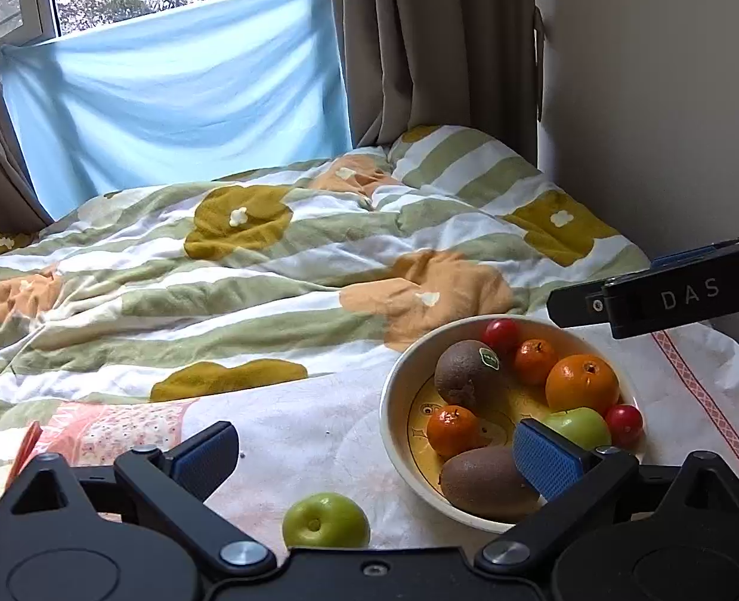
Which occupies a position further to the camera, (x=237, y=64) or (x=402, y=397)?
(x=237, y=64)

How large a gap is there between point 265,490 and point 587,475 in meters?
0.268

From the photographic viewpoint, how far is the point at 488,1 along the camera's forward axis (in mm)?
1065

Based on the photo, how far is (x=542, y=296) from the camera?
0.710 meters

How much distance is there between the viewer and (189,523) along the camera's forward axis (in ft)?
0.219

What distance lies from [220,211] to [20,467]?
0.748m

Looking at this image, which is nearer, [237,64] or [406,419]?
[406,419]

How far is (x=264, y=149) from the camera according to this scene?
140.7 centimetres

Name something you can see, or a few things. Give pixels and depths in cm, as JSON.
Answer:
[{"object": "white bowl", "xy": [392, 406], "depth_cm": 31.8}, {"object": "green apple", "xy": [580, 427], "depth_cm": 25.1}]

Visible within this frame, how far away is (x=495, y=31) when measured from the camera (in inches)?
44.61

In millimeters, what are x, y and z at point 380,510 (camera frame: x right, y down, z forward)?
(7, 143, 280)

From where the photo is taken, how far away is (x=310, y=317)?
697mm

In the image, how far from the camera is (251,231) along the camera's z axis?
35.10 inches

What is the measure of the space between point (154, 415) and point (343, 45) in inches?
43.80

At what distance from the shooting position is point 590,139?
108.1cm

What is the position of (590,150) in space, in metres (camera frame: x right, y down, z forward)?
(0.621, -0.432, 1.101)

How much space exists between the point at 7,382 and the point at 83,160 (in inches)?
36.20

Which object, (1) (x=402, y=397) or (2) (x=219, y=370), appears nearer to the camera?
(1) (x=402, y=397)
